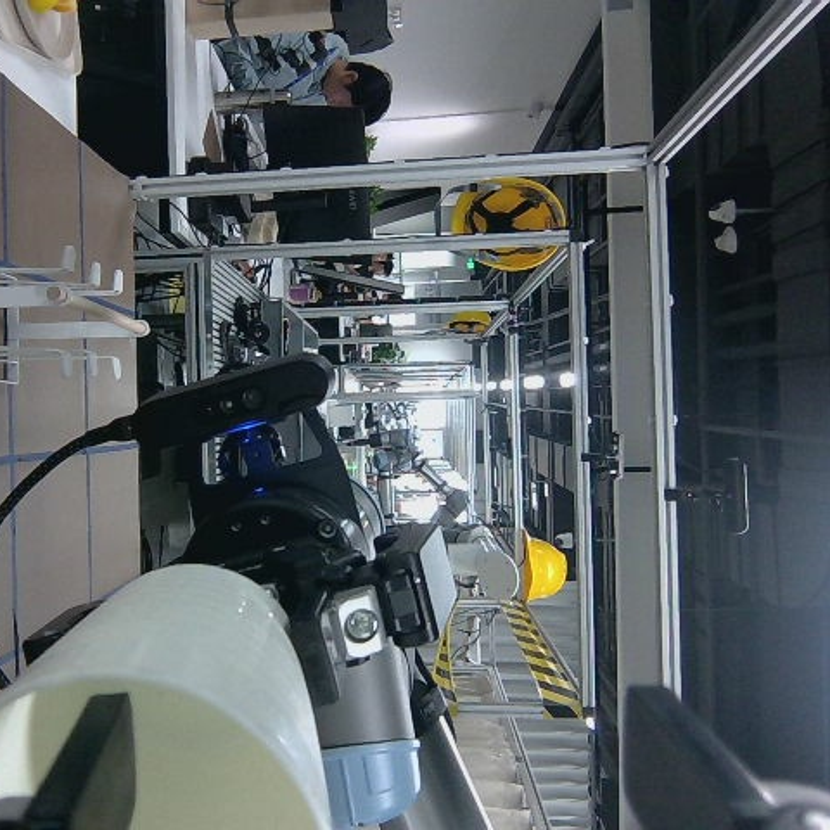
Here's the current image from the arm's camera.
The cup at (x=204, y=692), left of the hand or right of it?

Left, judging by the image.

